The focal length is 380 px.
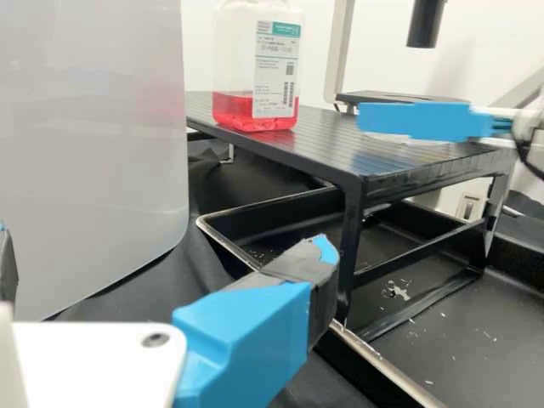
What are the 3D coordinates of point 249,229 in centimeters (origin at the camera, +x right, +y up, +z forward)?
(-2.6, -3.0, 46.9)

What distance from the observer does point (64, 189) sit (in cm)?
29.6

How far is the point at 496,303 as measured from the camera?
378 millimetres

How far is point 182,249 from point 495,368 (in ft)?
0.98

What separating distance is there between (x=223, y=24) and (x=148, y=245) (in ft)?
0.74

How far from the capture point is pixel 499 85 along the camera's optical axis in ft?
2.25

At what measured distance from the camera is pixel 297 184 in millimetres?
690

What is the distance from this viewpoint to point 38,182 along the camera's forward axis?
0.28 metres

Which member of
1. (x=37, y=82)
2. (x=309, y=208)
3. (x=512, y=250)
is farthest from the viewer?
(x=309, y=208)

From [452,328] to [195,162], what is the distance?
0.53 m

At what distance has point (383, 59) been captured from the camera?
84.6cm

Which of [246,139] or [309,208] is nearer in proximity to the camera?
[246,139]

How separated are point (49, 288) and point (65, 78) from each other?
16.3 centimetres

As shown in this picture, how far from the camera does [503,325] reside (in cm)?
34.8

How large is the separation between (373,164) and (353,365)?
5.63 inches

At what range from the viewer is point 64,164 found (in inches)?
11.45

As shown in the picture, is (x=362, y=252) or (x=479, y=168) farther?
(x=362, y=252)

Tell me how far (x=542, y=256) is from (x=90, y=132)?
0.44 metres

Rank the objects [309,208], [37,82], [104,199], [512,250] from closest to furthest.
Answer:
[37,82], [104,199], [512,250], [309,208]

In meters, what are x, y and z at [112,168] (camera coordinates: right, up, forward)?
(-0.135, 0.031, 0.328)

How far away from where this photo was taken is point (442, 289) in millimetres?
394

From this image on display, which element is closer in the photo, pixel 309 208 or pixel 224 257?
pixel 224 257

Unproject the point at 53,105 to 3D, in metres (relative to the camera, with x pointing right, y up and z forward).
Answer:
(-0.153, 0.071, 0.274)
